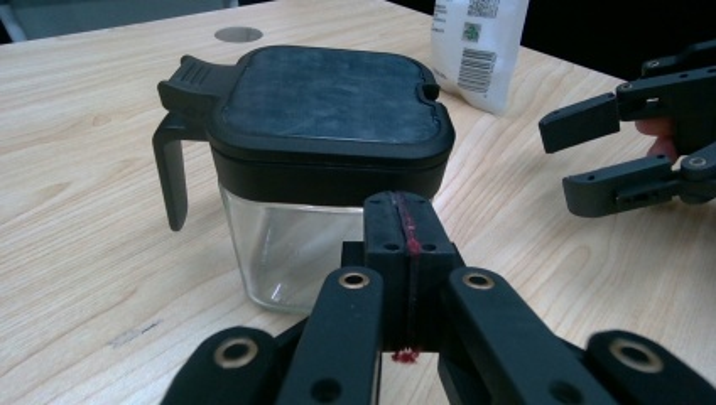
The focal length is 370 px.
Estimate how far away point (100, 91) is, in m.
0.278
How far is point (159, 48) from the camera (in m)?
0.346
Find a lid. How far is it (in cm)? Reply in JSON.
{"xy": [320, 117], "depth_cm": 11.0}
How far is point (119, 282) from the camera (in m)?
0.160
